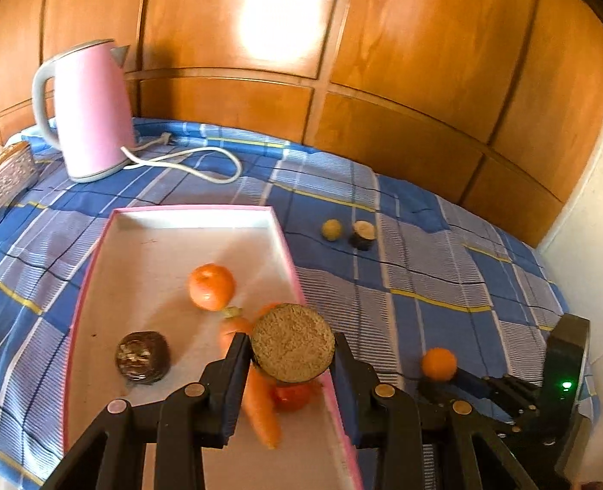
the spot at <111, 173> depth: 352mm
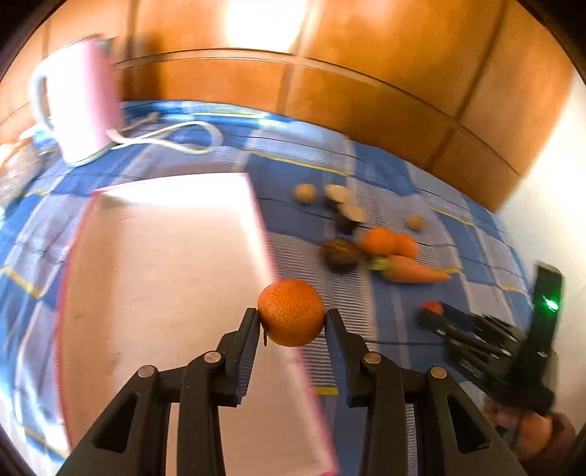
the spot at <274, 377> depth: 153mm
